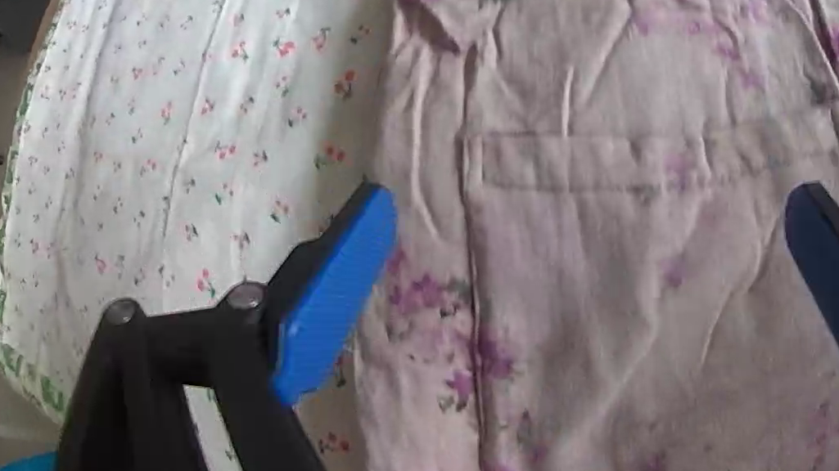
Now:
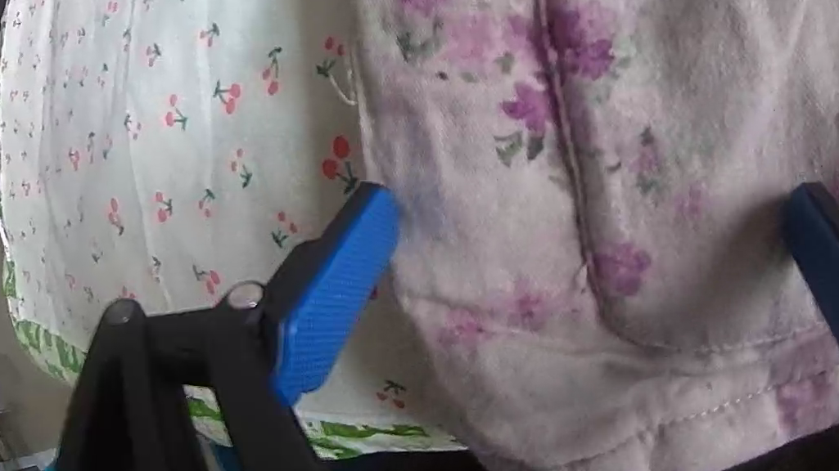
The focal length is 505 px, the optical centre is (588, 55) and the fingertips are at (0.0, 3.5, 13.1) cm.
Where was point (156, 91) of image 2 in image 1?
[191, 261]
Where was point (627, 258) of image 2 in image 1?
out of view
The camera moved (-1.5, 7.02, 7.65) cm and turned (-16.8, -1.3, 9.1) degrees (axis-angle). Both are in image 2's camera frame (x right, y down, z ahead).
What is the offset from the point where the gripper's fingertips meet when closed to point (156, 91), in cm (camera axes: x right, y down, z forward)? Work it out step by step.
In image 1: (191, 261)
Lens distortion: large, but it mostly cancels out here
Corrected for the turn = (191, 261) rotated by (16.8, 1.3, -9.1) degrees = (264, 153)
Parallax in x = 264 - 156 = 108 px
Pixels from centre = 264 - 588 = -324 px
Depth = (focal length * move right - pixels from centre * move ahead) / parallax = (505 * (-1.5) - (-324) * 7.65) / 108 = (-757.5 - (-2478.6)) / 108 = 1721.1 / 108 = 15.9 cm
Right of the camera ≈ -18.8 cm
Down from the camera ≈ 1.6 cm
Offset = (right, down, depth) - fingertips = (-18.8, 1.6, 15.9) - (0.0, 3.5, 13.1) = (-18.8, -1.9, 2.8) cm
Between the fingers? no
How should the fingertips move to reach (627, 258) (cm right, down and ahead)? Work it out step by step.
In image 1: out of view, so can't triangulate
Depth by eye ≈ 10.5 cm
Right of the camera ≈ 0.8 cm
Down from the camera ≈ 4.5 cm
Offset = (right, down, depth) - fingertips = (0.8, 4.5, 10.5) - (0.0, 3.5, 13.1) = (0.8, 1.0, -2.6) cm
Between the fingers? maybe
